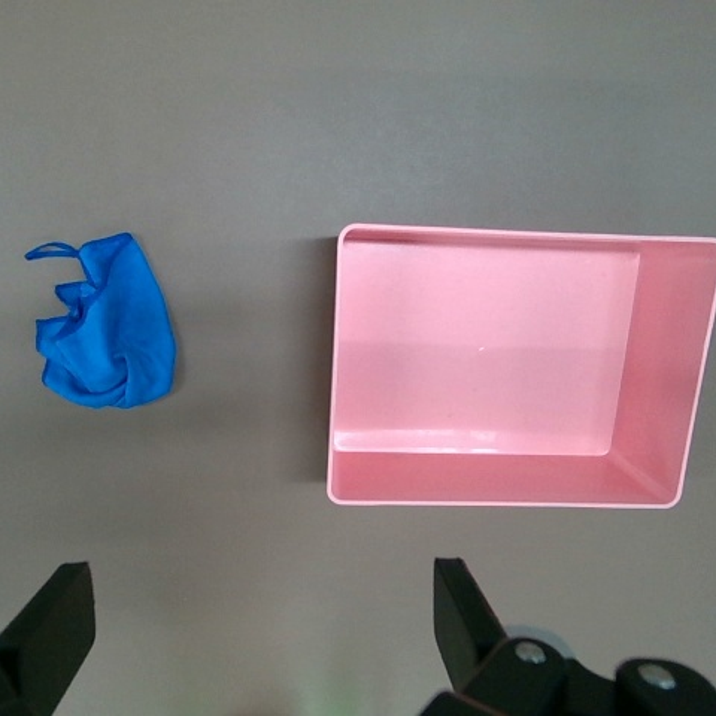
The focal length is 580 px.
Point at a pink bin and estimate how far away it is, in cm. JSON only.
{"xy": [515, 366], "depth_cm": 58.9}
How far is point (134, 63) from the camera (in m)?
0.520
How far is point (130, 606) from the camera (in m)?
0.638
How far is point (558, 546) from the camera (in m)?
0.639
